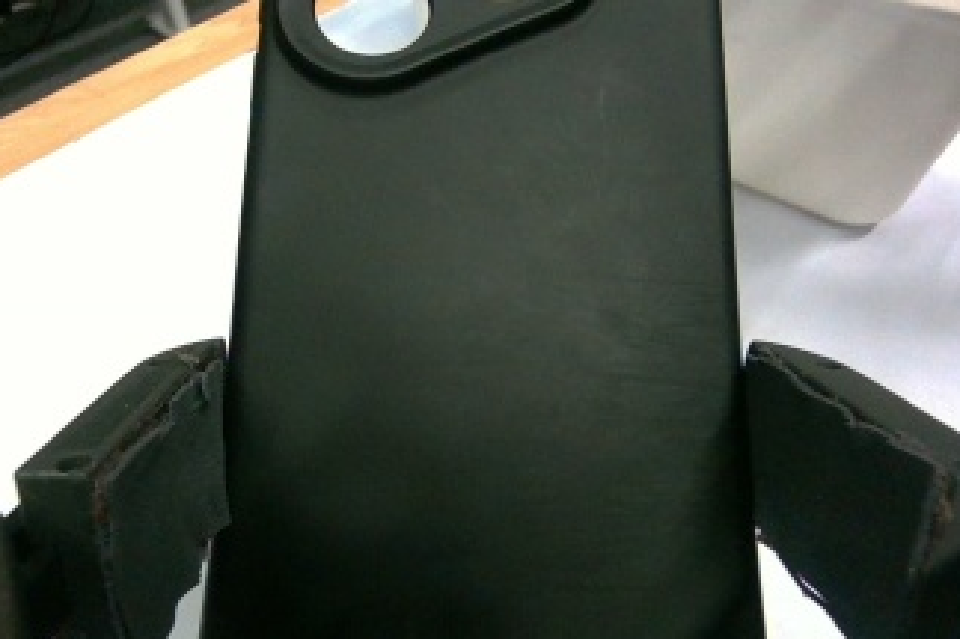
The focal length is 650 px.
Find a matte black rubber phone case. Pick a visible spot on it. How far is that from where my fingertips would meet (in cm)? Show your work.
Where the fingertips would meet: at (476, 400), depth ≈ 11.4 cm
Matte black rubber phone case: at (485, 557), depth ≈ 8.2 cm
Ahead = object depth - fingertip depth = 8.2 - 11.4 = -3.2 cm
Right of the fingertips ≈ -0.1 cm
Down from the fingertips ≈ 1.8 cm
Total distance = √(ahead² + right² + down²) = √((-3.2)² + (-0.1)² + 1.8²) = 3.7 cm
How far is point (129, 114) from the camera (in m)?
0.37
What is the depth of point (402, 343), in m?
0.09
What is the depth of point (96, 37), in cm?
173.0
